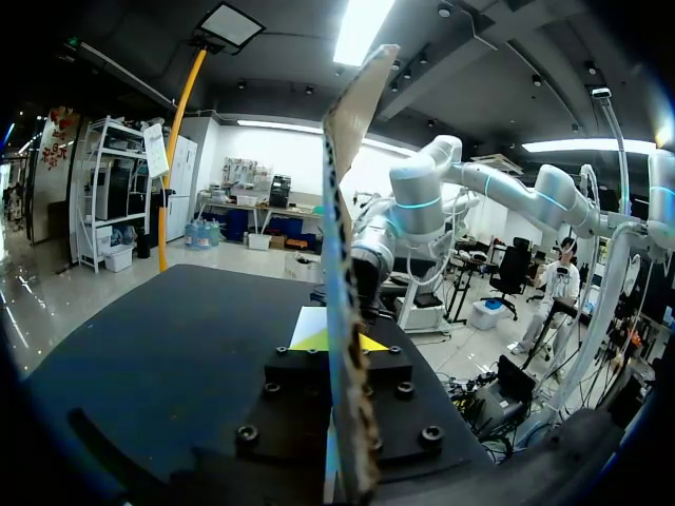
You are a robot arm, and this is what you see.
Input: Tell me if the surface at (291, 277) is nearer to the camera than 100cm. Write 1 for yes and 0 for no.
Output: 0
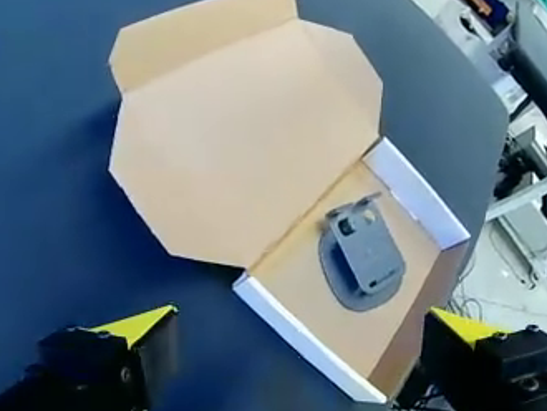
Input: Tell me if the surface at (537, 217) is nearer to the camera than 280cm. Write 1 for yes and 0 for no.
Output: 1
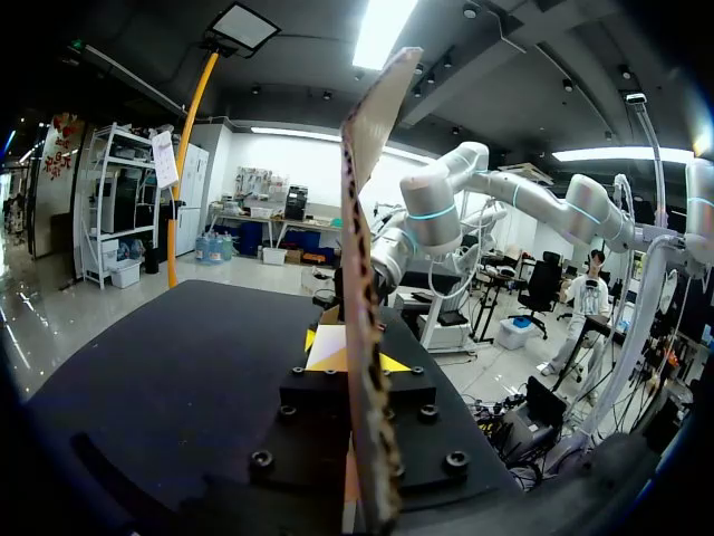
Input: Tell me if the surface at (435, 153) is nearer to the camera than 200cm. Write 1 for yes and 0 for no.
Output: 0
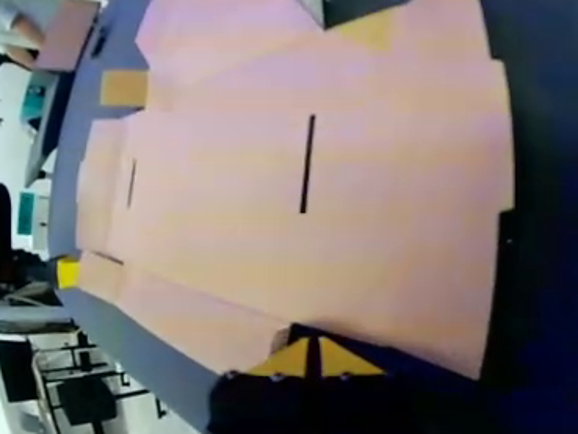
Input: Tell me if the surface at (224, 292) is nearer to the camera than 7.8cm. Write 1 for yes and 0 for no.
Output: 0
